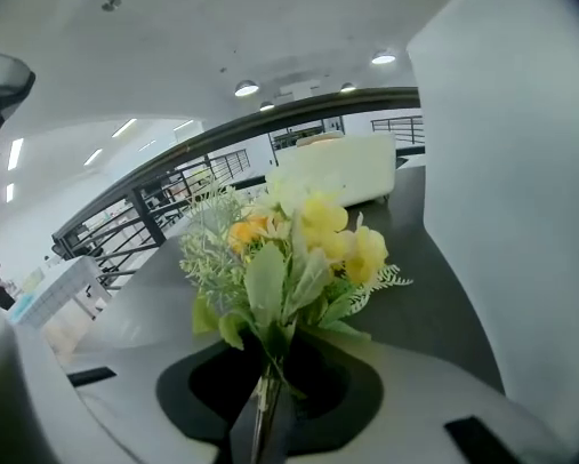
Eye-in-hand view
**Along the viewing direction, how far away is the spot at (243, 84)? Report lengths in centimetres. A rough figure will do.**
I'd say 277 cm.

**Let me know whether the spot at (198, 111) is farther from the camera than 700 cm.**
no

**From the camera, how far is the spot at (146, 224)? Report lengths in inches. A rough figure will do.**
I'd say 29 in.

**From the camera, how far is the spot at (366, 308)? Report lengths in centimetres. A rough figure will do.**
That's 14 cm.

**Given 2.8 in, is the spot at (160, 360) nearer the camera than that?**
no

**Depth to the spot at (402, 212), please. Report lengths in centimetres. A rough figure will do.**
27 cm.

